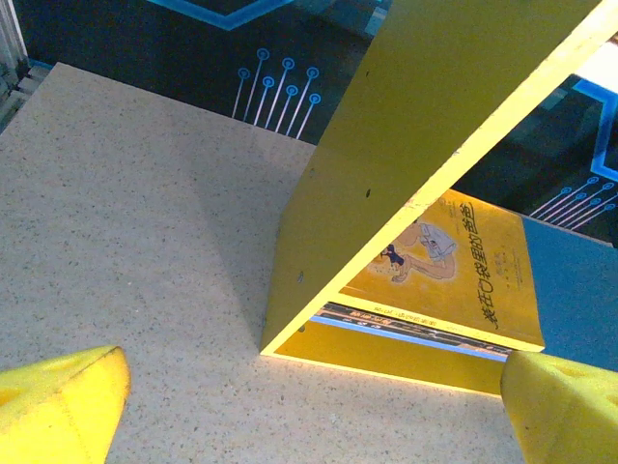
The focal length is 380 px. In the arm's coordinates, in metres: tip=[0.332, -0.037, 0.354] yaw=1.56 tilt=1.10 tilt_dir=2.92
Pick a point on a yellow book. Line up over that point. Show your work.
Yellow book: pixel (456, 275)
Going straight down, the gripper lands at: (182, 450)
Offset right in the picture ~ 0.197 m
Offset up in the picture ~ 0.134 m
Picture right, in the arm's axes = (cos(yaw), sin(yaw)) = (cos(1.56), sin(1.56)) = (0.011, 1.000)
Picture up, in the arm's axes = (-sin(yaw), cos(yaw)) = (-1.000, 0.011)
Move = offset right * picture right + offset up * picture up = 0.197 * (0.011, 1.000) + 0.134 * (-1.000, 0.011) = (-0.132, 0.198) m
Goal = tip + move = (0.332, -0.037) + (-0.132, 0.198) = (0.200, 0.161) m
Distance to move = sqrt((-0.132)**2 + 0.198**2) = 0.238 m
Lined up already (within 0.02 m)? 0.238 >= 0.02, so no
